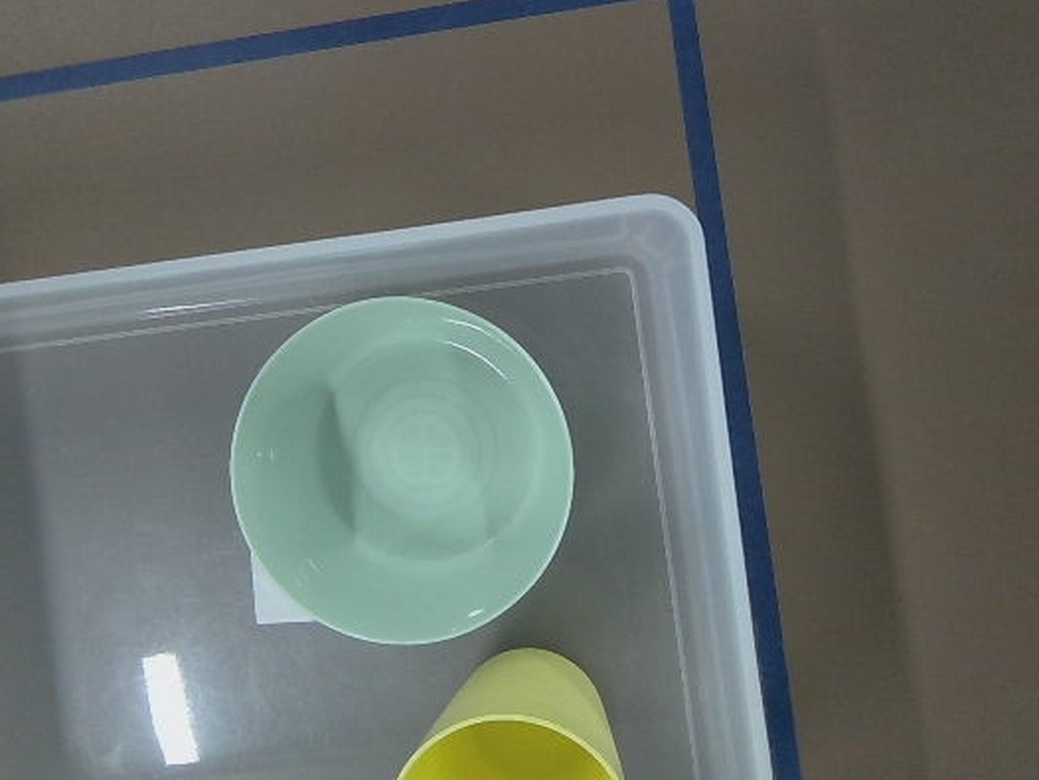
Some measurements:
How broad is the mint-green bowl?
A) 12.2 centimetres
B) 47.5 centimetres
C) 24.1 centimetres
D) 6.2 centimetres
A
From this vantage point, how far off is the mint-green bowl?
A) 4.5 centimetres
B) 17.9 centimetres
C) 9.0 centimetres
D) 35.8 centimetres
D
